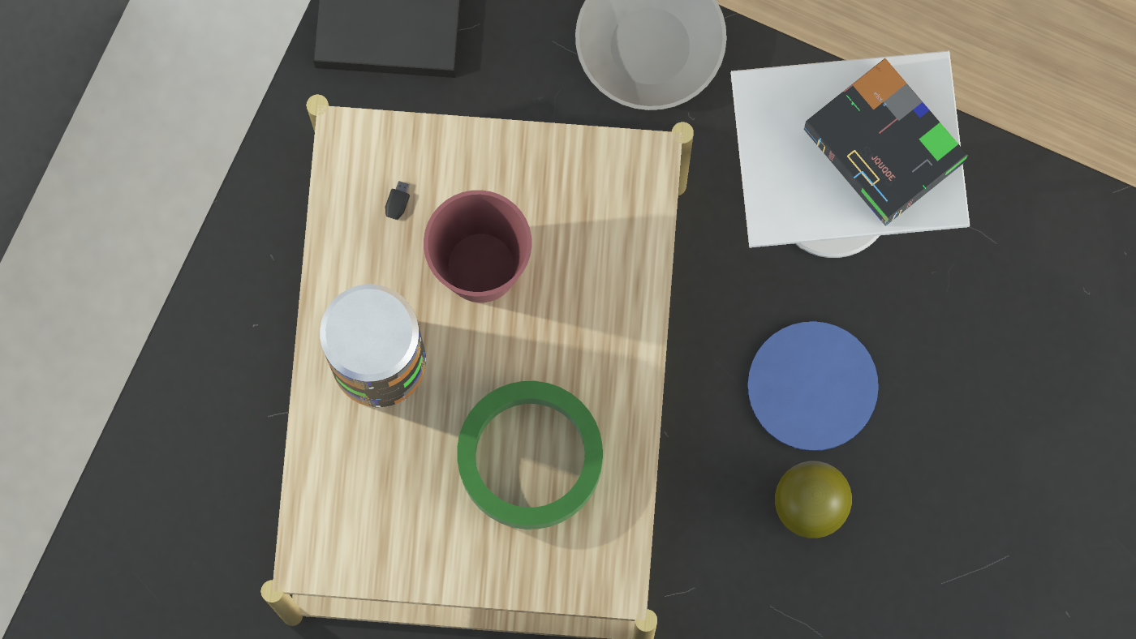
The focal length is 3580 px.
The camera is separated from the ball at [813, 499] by 260 cm.
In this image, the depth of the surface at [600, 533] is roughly 248 cm.
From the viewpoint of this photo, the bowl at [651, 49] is 272 cm away.
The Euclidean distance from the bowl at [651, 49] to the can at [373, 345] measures 45 cm.
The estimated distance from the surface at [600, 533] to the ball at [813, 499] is 20 cm.
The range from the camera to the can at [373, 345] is 238 cm.
